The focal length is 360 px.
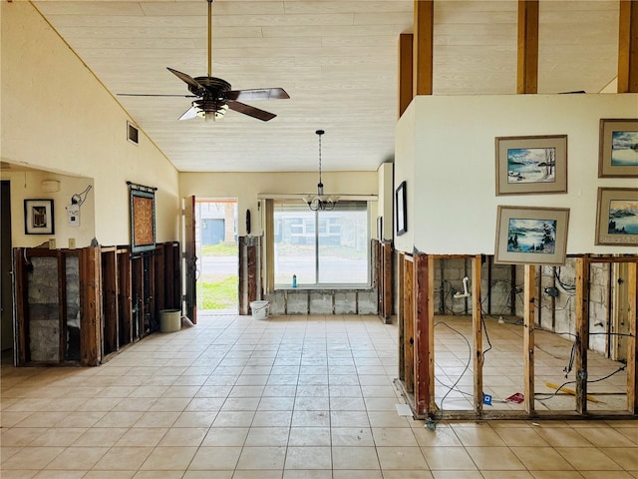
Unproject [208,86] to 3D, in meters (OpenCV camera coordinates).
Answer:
(-0.88, -1.22, 2.89)

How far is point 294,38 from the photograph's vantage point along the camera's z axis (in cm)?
391

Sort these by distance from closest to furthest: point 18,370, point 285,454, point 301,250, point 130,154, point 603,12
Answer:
point 285,454 < point 603,12 < point 18,370 < point 130,154 < point 301,250

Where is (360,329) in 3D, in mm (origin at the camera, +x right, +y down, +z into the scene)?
(733, 1598, 6445)

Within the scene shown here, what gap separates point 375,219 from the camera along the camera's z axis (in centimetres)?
769

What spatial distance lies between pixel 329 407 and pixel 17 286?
4192 mm

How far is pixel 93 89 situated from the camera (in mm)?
4594

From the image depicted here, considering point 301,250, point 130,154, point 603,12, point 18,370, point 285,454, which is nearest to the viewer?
point 285,454

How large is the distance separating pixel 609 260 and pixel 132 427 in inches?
175

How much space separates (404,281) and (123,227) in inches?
162

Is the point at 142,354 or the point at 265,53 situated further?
the point at 142,354

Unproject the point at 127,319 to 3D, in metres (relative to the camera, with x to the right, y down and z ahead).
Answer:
(-2.94, 1.23, 5.57)

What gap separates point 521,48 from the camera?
319cm

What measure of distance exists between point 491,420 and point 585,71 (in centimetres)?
418

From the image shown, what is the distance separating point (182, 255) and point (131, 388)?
11.6 feet

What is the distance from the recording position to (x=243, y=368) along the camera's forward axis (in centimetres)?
459

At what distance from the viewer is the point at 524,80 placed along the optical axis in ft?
10.5

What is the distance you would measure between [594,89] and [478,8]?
2.45 meters

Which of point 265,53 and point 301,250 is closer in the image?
point 265,53

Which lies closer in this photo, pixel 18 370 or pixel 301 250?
pixel 18 370

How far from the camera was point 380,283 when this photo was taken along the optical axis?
24.5ft

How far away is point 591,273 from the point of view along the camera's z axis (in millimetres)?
5215

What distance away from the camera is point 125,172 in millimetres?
5445
